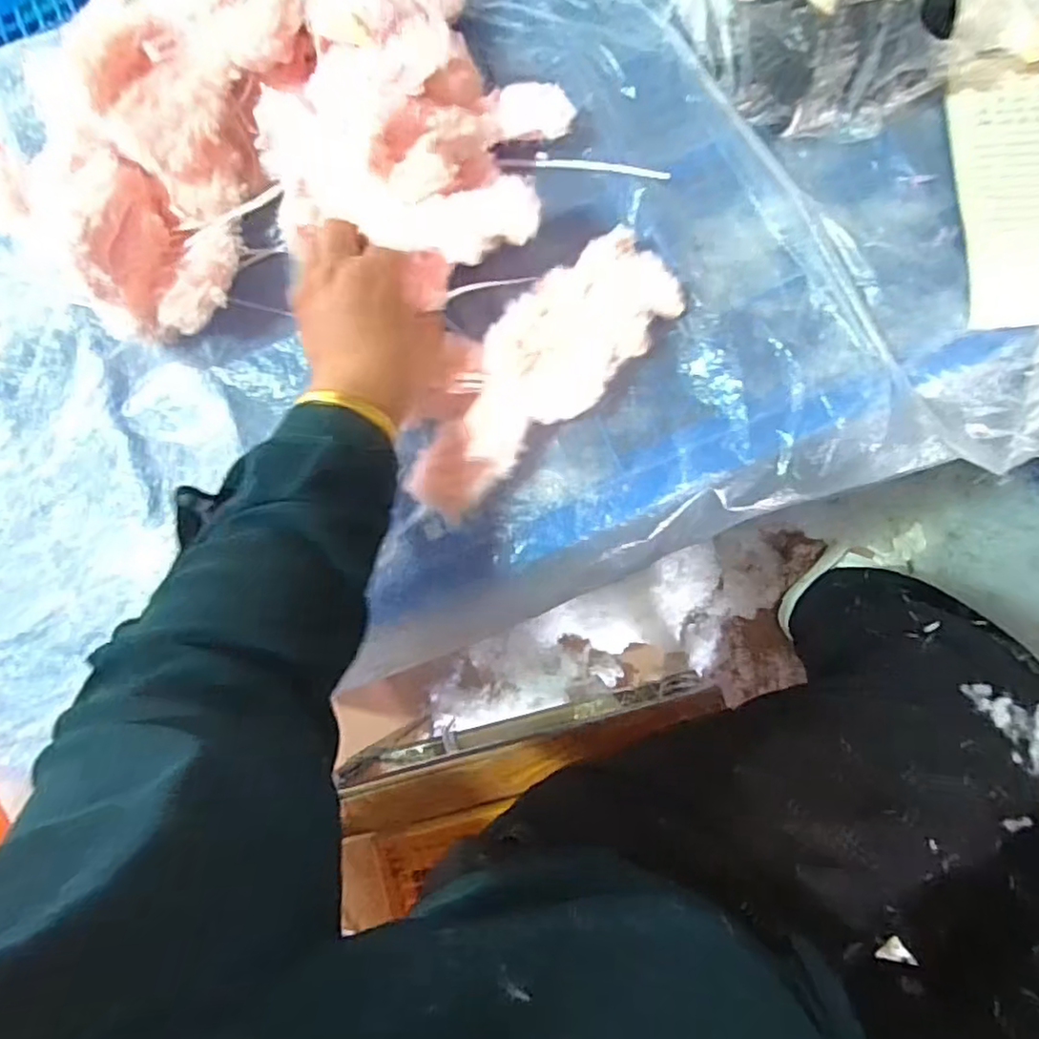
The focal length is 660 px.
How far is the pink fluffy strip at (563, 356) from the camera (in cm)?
46.5
